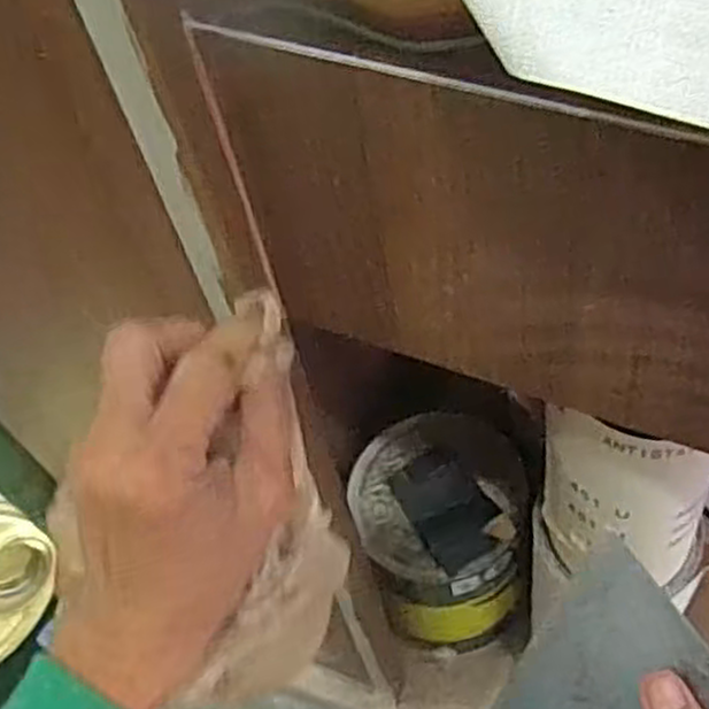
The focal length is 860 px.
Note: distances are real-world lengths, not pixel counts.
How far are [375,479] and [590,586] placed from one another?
467 millimetres

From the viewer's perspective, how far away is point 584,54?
195mm

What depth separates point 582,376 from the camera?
362 millimetres

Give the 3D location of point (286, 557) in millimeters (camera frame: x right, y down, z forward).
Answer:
(-28, 90, 418)

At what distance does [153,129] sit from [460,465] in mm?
526

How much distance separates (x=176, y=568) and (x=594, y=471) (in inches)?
10.50

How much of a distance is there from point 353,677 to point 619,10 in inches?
32.21

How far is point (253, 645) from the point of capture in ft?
1.41

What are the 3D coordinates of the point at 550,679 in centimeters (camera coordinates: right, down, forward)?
(8.4, 13.4, 37.0)

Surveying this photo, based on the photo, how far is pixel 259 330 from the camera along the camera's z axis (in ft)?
1.18

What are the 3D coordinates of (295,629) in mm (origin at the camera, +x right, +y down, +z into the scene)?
(-24, 128, 439)

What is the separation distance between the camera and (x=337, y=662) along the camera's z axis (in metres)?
0.91

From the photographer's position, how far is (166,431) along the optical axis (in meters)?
0.33

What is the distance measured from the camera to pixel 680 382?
33.2cm

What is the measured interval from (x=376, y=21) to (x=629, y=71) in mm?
111

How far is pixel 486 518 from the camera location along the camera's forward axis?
759 millimetres

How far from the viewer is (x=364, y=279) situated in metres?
0.39
